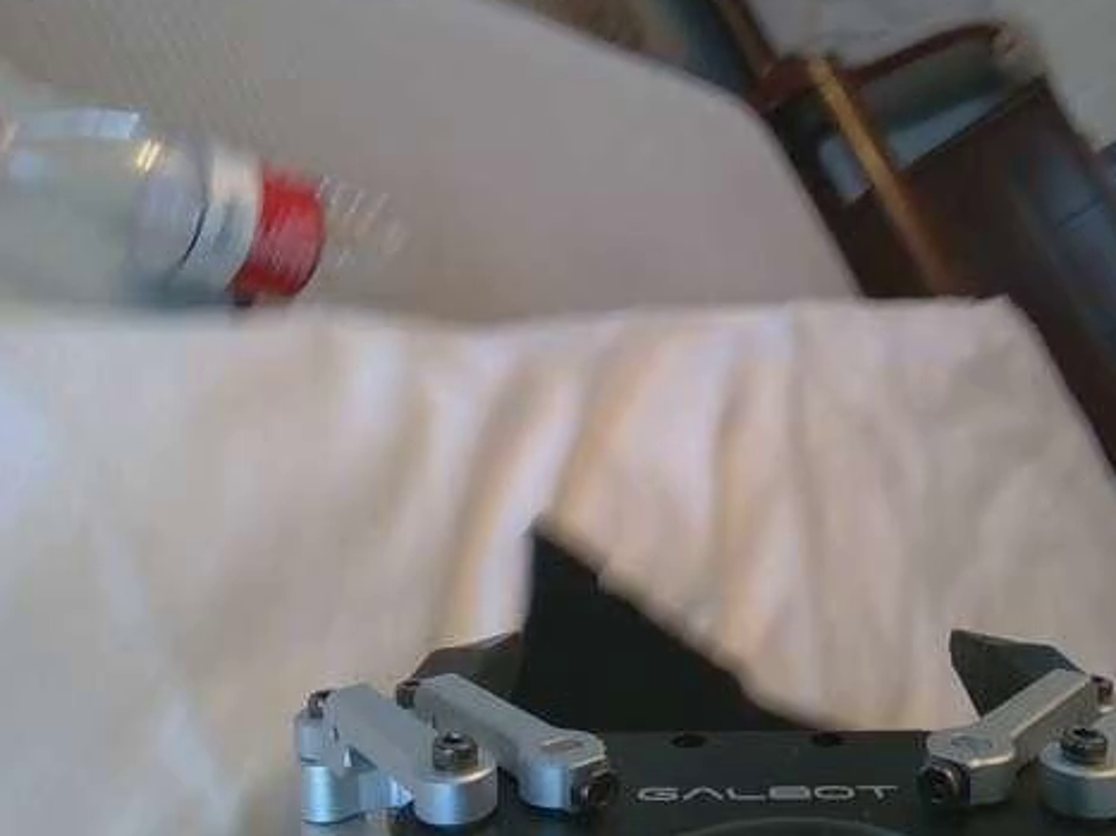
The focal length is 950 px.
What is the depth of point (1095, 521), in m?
1.108
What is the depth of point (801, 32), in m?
2.757
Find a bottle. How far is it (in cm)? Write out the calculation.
Location: (92, 206)
Edge pixels: (149, 303), (163, 131)
Size in pixels = sqrt((163 - 149)^2 + (303 - 131)^2) = 173 px
True size ≈ 7.3 cm
Depth = focal length * true size / size in pixels = 950 * 7.3 / 173 = 40.1 cm
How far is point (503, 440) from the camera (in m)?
0.285
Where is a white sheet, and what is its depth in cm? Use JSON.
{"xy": [187, 524], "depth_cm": 18.4}
